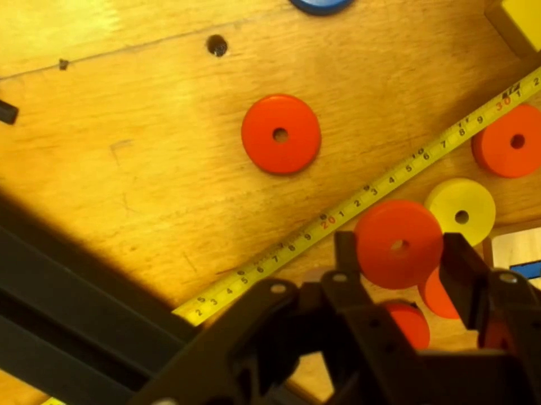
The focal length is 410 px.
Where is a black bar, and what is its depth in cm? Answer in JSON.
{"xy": [65, 292], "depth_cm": 18.5}
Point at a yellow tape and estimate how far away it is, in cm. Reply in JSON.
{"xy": [390, 180], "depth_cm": 19.9}
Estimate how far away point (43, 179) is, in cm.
19.8
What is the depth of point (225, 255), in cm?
21.4
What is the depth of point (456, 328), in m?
0.235
